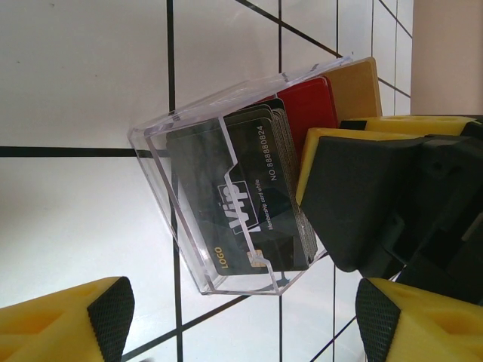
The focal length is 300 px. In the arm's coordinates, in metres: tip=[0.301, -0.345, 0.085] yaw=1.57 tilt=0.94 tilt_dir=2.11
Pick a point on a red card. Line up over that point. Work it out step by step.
Red card: at (309, 99)
Spot straight below the gripper: (124, 250)
Gap right in the picture ≈ 0.066 m
Gap up in the picture ≈ 0.074 m
Picture right, in the arm's axes = (cos(yaw), sin(yaw)) = (cos(1.57), sin(1.57)) = (0.001, 1.000)
Picture up, in the arm's axes = (-sin(yaw), cos(yaw)) = (-1.000, 0.001)
Move = gap right × picture right + gap up × picture up = 0.066 × (0.001, 1.000) + 0.074 × (-1.000, 0.001) = (-0.074, 0.066) m
New position = tip + move = (0.301, -0.345) + (-0.074, 0.066) = (0.227, -0.279) m
Distance to move = √((-0.074)² + 0.066²) = 0.099 m
Already lined up (within 0.02 m)? 0.099 ≥ 0.02, so no
